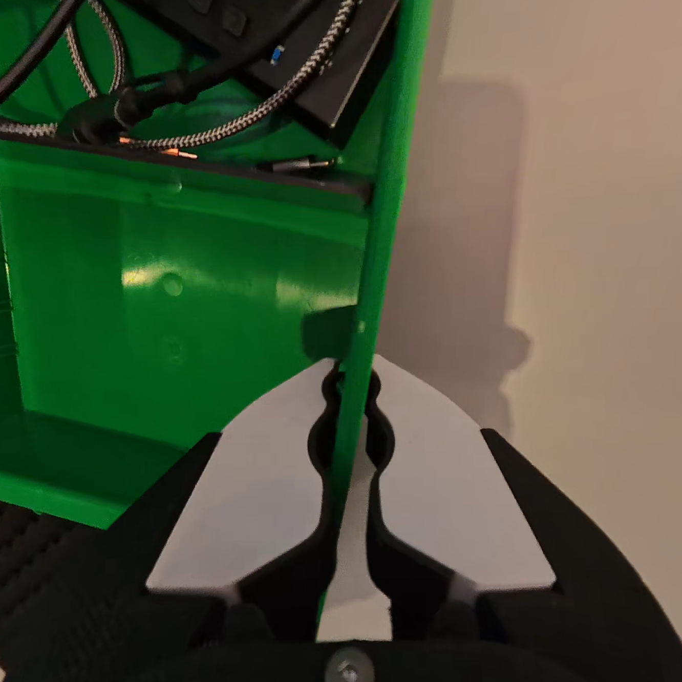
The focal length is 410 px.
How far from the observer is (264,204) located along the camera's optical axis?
0.176m

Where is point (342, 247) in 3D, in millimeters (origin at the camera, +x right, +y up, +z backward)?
(1, 36, -173)

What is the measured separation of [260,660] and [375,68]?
16.6 cm

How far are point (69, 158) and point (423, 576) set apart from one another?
0.190m

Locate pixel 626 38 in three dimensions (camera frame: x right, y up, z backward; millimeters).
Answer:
(97, 100, -148)

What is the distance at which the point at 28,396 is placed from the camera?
222mm

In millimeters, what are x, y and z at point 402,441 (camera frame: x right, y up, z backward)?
(14, -23, -91)

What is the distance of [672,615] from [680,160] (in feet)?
0.664

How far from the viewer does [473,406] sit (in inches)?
7.15

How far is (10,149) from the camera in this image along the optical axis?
19.1cm

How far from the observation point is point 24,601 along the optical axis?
0.828 feet

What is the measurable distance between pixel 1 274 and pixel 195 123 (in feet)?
0.403

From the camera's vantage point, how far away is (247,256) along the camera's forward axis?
7.25 inches

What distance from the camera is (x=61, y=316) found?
21.1cm

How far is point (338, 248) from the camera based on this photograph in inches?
6.85

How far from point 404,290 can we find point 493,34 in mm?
92

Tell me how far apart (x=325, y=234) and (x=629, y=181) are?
11.4 cm

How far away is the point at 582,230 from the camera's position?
16.0 cm
